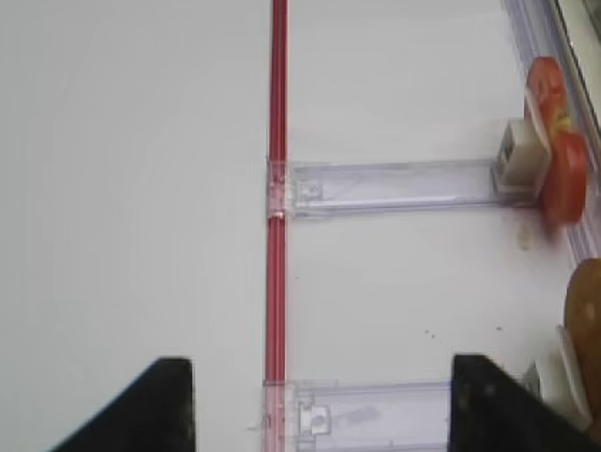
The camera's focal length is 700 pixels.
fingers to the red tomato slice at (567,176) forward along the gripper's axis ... 227 mm.
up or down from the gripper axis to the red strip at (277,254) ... Down.
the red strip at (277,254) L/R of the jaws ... Left.
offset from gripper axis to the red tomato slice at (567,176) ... 123 mm right and 24 mm down.
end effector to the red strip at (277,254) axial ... 256 mm.
